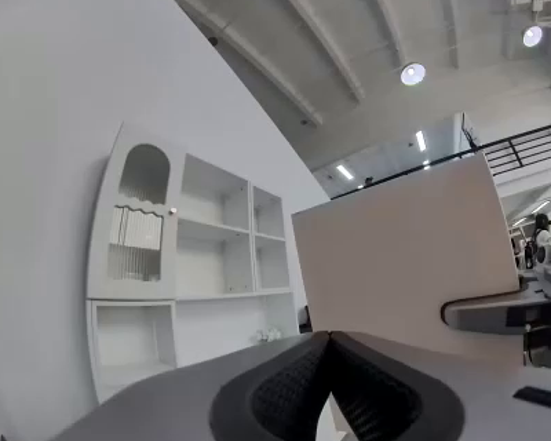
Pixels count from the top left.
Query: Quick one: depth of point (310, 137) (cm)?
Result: It's 569.2 cm away.
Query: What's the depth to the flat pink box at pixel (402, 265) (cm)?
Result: 18.2 cm from the camera.
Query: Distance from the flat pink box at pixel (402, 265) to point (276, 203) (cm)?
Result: They're about 120.6 cm apart.
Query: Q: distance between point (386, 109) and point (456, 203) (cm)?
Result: I'd say 597.8 cm.
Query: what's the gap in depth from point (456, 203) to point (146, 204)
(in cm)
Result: About 56.3 cm further away.
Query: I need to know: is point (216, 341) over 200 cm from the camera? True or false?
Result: false
